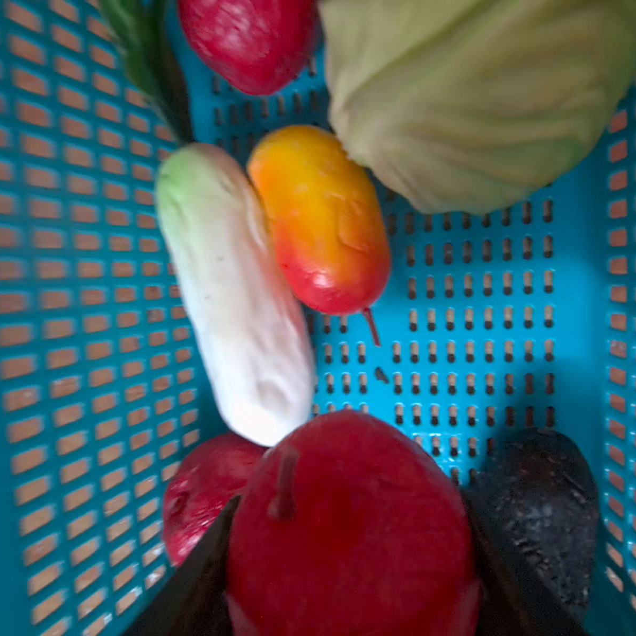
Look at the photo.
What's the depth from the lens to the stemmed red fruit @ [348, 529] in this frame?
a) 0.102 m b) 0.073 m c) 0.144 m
b
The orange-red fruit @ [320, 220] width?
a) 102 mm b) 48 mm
b
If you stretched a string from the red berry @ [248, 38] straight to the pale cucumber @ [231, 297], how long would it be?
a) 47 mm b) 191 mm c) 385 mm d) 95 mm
d
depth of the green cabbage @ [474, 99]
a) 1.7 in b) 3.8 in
b
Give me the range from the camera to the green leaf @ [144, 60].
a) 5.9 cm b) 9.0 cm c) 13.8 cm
c
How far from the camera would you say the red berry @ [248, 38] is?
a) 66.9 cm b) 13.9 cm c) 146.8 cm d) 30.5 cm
b
